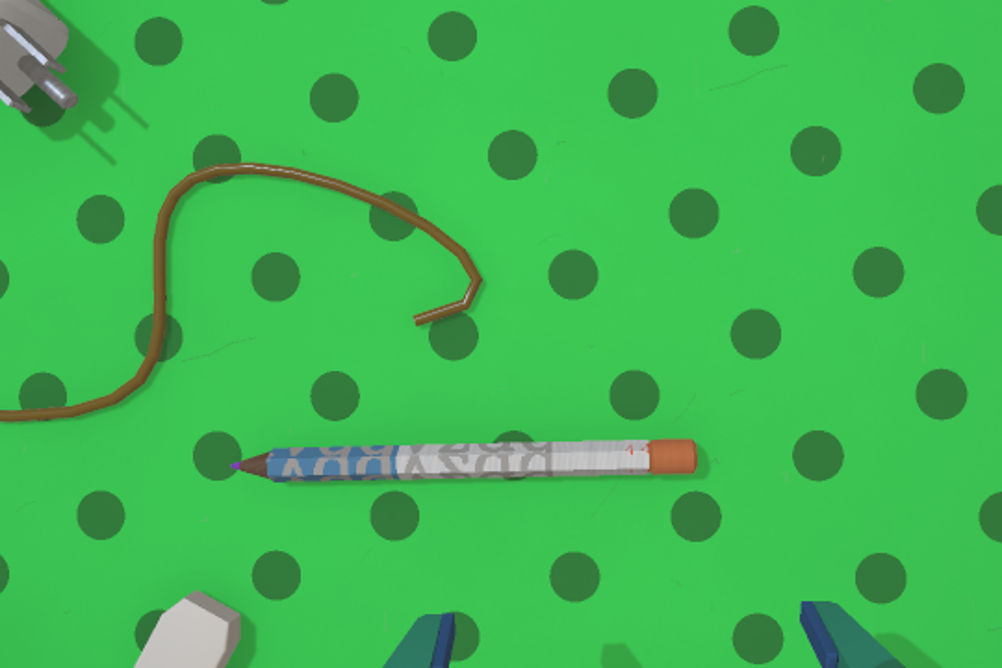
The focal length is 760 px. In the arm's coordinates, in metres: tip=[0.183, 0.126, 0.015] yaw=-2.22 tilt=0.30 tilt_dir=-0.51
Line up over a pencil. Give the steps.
Pencil: pixel (474, 461)
Where the gripper would land: (618, 533)
Error right in the image ≈ -0.036 m
Error up in the image ≈ 0.021 m
Image right, in the arm's axes = (cos(yaw), sin(yaw)) = (cos(-2.22), sin(-2.22)) = (-0.605, -0.797)
Image up, in the arm's axes = (-sin(yaw), cos(yaw)) = (0.797, -0.605)
Move = error right * image right + error up * image up = -0.036 * (-0.605, -0.797) + 0.021 * (0.797, -0.605) = (0.039, 0.016) m
Goal = tip + move = (0.183, 0.126) + (0.039, 0.016) = (0.222, 0.142) m
Distance to move = sqrt(0.039^2 + 0.016^2) = 0.042 m
Lined up to begin with (within 0.02 m)? 0.042 >= 0.02, so no
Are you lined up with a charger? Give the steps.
Charger: pixel (13, 60)
Where the gripper would land: (618, 533)
Error right in the image ≈ -0.147 m
Error up in the image ≈ 0.124 m
Image right, in the arm's axes = (cos(yaw), sin(yaw)) = (cos(-2.22), sin(-2.22)) = (-0.605, -0.797)
Image up, in the arm's axes = (-sin(yaw), cos(yaw)) = (0.797, -0.605)
Move = error right * image right + error up * image up = -0.147 * (-0.605, -0.797) + 0.124 * (0.797, -0.605) = (0.188, 0.042) m
Goal = tip + move = (0.183, 0.126) + (0.188, 0.042) = (0.371, 0.168) m
Distance to move = sqrt(0.188^2 + 0.042^2) = 0.193 m
Lined up (within 0.02 m)? 0.193 >= 0.02, so no
